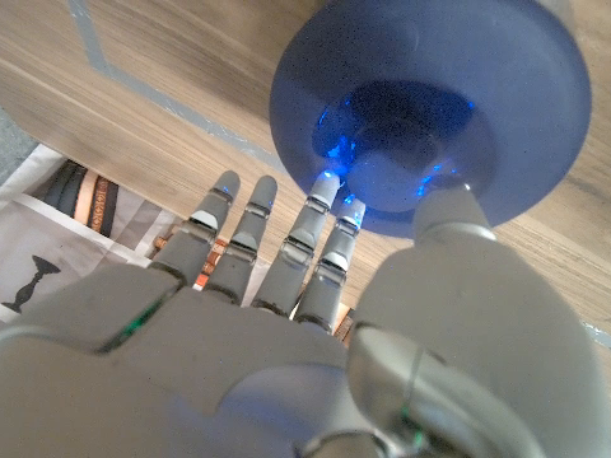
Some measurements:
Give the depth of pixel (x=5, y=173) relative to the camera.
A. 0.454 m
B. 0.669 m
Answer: A. 0.454 m
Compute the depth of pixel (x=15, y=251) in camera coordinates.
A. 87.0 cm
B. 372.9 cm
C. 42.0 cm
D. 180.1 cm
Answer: C. 42.0 cm
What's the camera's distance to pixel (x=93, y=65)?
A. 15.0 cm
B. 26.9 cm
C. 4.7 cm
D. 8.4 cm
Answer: B. 26.9 cm
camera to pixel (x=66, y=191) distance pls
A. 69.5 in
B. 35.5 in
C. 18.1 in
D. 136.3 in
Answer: C. 18.1 in
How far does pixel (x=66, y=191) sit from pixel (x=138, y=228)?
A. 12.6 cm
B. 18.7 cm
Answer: A. 12.6 cm
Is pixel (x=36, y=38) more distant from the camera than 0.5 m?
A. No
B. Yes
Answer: A. No
